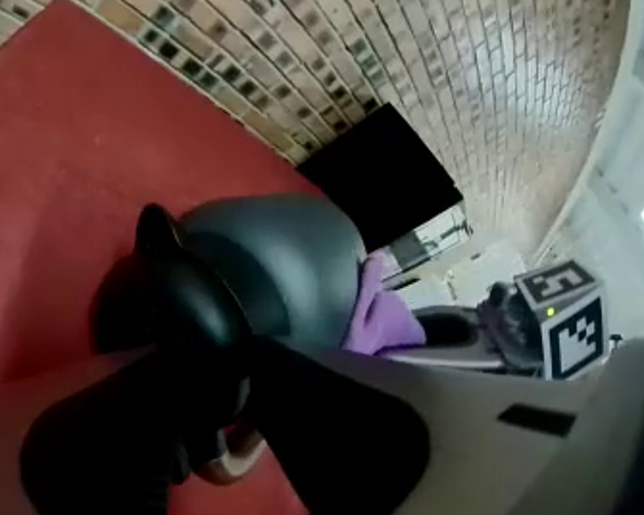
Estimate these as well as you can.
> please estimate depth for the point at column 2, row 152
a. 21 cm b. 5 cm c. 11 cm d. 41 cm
c.
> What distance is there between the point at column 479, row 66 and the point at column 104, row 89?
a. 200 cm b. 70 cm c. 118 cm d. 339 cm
c.
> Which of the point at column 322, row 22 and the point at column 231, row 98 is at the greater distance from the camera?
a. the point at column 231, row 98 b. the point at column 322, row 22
a.
